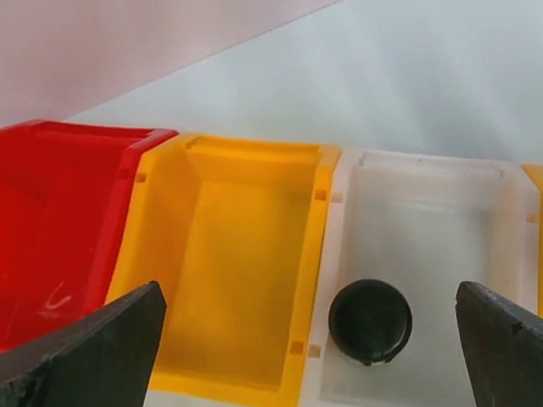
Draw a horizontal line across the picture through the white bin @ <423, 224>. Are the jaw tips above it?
No.
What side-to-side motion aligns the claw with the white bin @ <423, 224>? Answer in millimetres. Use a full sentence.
The left/right displacement of the white bin @ <423, 224> relative to the tool tip is 80 millimetres right.
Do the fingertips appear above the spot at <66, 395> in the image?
Yes.
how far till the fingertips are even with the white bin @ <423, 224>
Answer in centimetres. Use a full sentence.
The fingertips would draw even with the white bin @ <423, 224> after a forward move of 15.5 centimetres.
